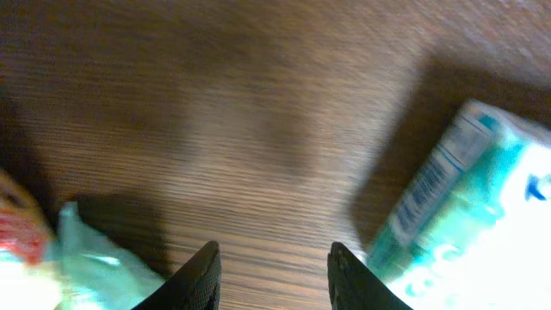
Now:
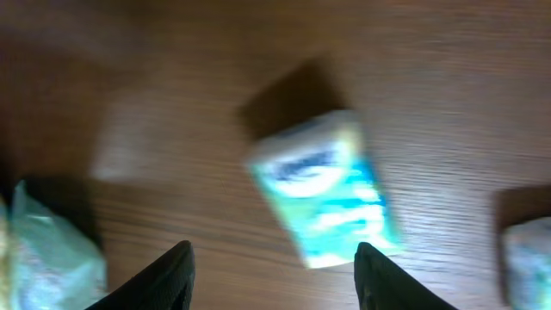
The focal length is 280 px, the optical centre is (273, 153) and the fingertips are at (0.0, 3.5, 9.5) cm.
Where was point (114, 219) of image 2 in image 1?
[193, 250]
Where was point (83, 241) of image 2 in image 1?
[157, 284]
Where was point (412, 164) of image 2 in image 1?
out of view
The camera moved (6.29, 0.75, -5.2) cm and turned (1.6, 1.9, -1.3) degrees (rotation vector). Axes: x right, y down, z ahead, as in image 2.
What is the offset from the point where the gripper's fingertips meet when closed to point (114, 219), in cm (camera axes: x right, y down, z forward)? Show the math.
Match in image 1: (193, 250)
Lens distortion: small
Corrected for the turn = (193, 250) rotated by (-1.6, -1.9, 1.3) degrees = (180, 258)
Shift in x = 180 − 114 = 66 px
Pixels from centre = 180 − 273 = -93 px
Depth = (focal length × move right − pixels from centre × move ahead) ÷ shift = (280 × 6.29 − (-93) × (-5.2)) ÷ 66 = (1761.2 − 483.6) ÷ 66 = 1277.6 ÷ 66 = 19.4 cm
Right of the camera = (x − centre x) × depth ÷ focal length = (114 − 273) × 19.4 ÷ 280 = -11.0 cm
Down from the camera = (y − centre y) × depth ÷ focal length = (219 − 153) × 19.4 ÷ 280 = 4.6 cm
Offset = (right, down, depth) − fingertips = (-11.0, 4.6, 19.4) − (0.0, 3.5, 9.5) = (-11.0, 1.1, 9.9) cm
Between the fingers? no
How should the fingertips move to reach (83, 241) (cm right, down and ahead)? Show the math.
Match in image 1: (157, 284)
Lens distortion: small
Corrected for the turn = (157, 284) rotated by (-1.6, -1.9, 1.3) degrees = (141, 293)
Shift in x = 141 − 83 = 58 px
Pixels from centre = 141 − 273 = -132 px
Depth = (focal length × move right − pixels from centre × move ahead) ÷ shift = (280 × 6.29 − (-132) × (-5.2)) ÷ 58 = (1761.2 − 686.4) ÷ 58 = 1074.8 ÷ 58 = 18.5 cm
Right of the camera = (x − centre x) × depth ÷ focal length = (83 − 273) × 18.5 ÷ 280 = -12.6 cm
Down from the camera = (y − centre y) × depth ÷ focal length = (241 − 153) × 18.5 ÷ 280 = 5.8 cm
Offset = (right, down, depth) − fingertips = (-12.6, 5.8, 18.5) − (0.0, 3.5, 9.5) = (-12.6, 2.3, 9.0) cm
Between the fingers? no
